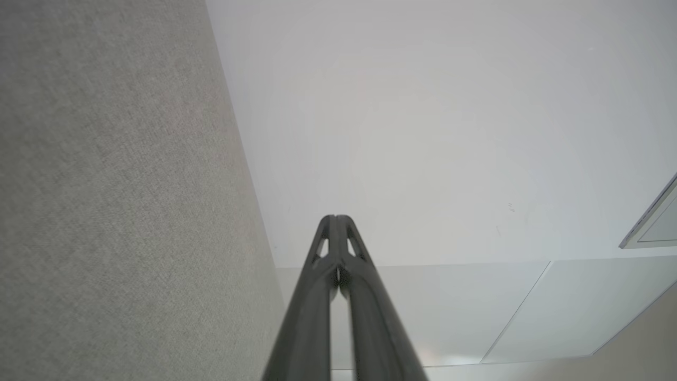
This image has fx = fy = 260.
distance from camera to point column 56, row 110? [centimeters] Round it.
12 centimeters.
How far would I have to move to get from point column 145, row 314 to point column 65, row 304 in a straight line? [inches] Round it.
2 inches.
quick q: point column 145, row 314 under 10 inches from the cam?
Yes.
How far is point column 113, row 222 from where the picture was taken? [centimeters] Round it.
14 centimeters.
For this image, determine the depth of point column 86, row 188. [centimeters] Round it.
13 centimeters.
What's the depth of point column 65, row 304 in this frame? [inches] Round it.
5 inches.
